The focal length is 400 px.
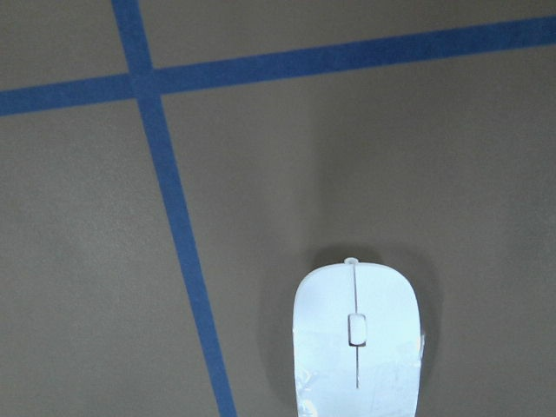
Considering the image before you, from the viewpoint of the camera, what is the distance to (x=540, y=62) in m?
0.155

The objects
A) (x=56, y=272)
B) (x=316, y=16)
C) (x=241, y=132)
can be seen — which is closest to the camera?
(x=316, y=16)

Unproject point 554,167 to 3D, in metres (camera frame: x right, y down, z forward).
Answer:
(0.119, -0.018, 0.172)

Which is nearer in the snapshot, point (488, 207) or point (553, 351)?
point (488, 207)

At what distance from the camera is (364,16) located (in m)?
0.150

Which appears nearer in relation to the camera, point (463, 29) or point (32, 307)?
point (463, 29)

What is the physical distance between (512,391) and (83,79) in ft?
0.888

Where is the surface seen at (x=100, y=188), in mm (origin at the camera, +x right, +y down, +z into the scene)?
(-81, -10, 185)

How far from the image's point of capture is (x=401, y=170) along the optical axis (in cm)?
17.7

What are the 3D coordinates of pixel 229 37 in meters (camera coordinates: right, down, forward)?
(-0.019, -0.067, 0.156)

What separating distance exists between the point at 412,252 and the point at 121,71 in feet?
0.498

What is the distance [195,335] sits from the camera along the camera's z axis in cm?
22.1

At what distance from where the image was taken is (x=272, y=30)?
0.154 meters

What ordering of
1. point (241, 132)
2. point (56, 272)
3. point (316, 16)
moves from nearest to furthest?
point (316, 16)
point (241, 132)
point (56, 272)

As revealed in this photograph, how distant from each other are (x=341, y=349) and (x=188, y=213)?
0.314 ft

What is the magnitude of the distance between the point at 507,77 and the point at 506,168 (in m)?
0.038

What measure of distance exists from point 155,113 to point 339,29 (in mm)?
81

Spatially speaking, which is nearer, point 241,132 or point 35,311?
point 241,132

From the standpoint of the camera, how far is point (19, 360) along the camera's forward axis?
0.230 metres

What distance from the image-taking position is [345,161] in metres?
0.176

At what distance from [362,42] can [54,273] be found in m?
0.183

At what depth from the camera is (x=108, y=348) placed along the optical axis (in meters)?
0.225

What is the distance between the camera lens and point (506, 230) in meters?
0.186
